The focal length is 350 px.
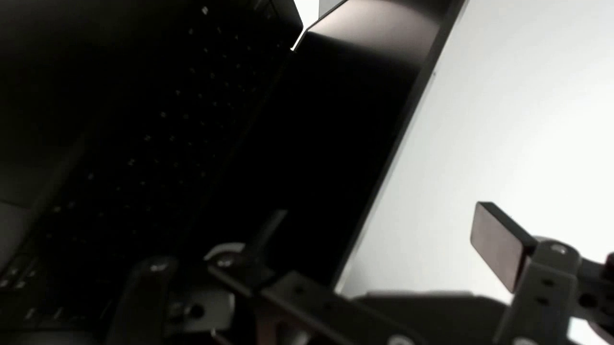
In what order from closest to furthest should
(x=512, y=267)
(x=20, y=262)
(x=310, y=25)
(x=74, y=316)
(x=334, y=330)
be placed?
(x=334, y=330)
(x=512, y=267)
(x=20, y=262)
(x=74, y=316)
(x=310, y=25)

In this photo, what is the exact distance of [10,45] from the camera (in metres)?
0.159

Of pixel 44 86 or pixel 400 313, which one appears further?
pixel 44 86

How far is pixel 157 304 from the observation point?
8.9 centimetres

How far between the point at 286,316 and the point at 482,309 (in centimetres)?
5.1

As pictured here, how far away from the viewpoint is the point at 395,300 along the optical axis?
94 mm

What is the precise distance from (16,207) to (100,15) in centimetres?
11.0

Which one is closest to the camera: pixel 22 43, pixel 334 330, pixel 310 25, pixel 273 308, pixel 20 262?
pixel 334 330

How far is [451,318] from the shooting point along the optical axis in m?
0.087

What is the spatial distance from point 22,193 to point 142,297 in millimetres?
142

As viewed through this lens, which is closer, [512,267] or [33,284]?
[512,267]

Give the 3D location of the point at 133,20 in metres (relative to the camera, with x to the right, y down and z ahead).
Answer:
(-0.101, -0.088, 0.203)

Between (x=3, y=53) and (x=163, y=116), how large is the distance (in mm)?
95

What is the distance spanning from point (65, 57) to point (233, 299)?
0.155 m

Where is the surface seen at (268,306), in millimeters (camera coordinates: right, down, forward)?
(-11, 37, 98)

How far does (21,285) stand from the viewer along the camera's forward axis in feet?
0.655

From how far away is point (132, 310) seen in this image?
88 mm

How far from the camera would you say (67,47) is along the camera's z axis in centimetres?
17.9

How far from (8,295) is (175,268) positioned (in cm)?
16.1

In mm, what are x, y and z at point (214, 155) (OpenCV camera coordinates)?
(-81, -16, 303)

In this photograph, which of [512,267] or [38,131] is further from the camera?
[38,131]

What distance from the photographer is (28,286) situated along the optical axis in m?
0.203

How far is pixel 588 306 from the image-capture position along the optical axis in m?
0.114
